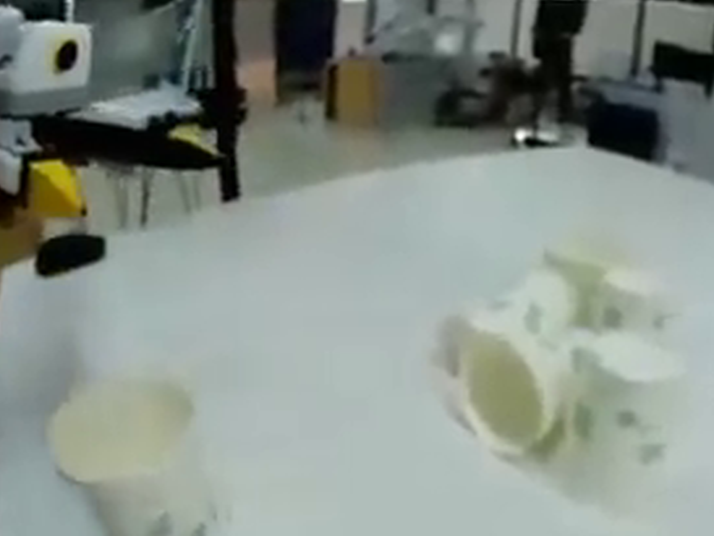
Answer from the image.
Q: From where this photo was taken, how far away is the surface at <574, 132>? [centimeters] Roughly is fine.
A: approximately 483 cm
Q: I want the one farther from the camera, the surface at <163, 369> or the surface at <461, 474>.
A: the surface at <163, 369>
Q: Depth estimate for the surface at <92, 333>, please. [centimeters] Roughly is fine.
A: approximately 47 cm
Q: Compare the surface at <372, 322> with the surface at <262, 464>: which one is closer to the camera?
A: the surface at <262, 464>
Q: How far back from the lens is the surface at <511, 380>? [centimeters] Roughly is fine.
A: approximately 30 cm
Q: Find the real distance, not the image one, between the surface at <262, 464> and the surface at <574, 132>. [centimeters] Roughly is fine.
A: approximately 517 cm
